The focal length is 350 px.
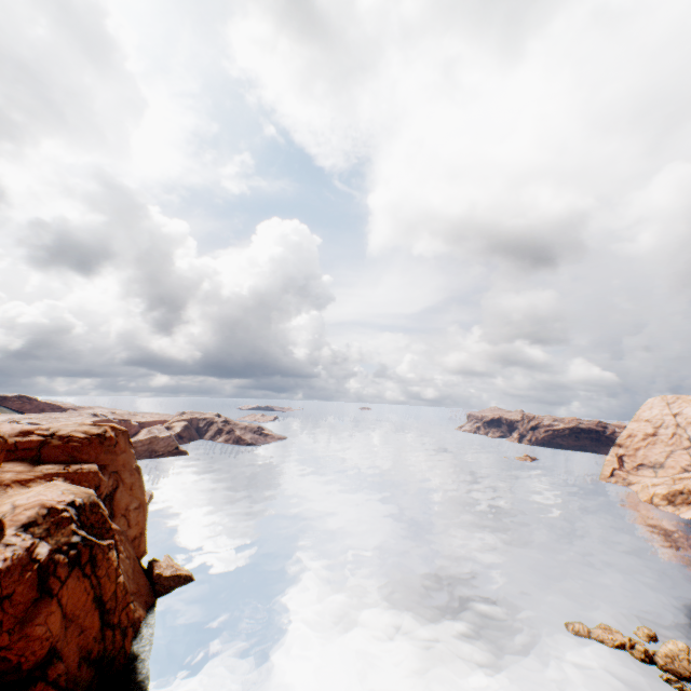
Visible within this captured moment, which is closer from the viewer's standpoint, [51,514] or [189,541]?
[51,514]

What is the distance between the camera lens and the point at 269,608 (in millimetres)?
41031

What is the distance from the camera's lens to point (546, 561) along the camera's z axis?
5516 cm

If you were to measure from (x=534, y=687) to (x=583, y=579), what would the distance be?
25750 mm

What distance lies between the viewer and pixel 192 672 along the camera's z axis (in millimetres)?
31703

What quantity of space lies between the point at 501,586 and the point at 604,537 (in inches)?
1309

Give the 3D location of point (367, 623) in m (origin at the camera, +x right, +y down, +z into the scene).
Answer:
(2.51, 31.53, 39.19)

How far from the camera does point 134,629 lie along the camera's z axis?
116 ft

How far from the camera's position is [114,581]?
31312mm

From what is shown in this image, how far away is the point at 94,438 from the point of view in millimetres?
46875

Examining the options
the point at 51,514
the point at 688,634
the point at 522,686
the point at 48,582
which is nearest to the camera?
the point at 48,582

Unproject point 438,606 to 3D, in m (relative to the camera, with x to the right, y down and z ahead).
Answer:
(11.57, 32.31, 42.81)

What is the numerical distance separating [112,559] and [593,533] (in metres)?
79.6

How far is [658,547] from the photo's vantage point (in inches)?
2438

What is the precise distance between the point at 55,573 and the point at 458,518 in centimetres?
6726

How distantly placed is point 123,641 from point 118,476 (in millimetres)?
22944

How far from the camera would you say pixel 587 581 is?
4988 centimetres

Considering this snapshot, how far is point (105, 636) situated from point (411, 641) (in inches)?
1150

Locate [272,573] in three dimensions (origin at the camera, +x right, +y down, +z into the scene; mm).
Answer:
(-10230, 32055, 48500)

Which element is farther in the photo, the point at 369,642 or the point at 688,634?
the point at 688,634

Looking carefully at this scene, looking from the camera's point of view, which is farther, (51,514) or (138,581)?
(138,581)

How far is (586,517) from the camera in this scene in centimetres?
7550

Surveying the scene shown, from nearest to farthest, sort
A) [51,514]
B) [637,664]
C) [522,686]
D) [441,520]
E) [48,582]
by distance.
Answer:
1. [48,582]
2. [51,514]
3. [522,686]
4. [637,664]
5. [441,520]
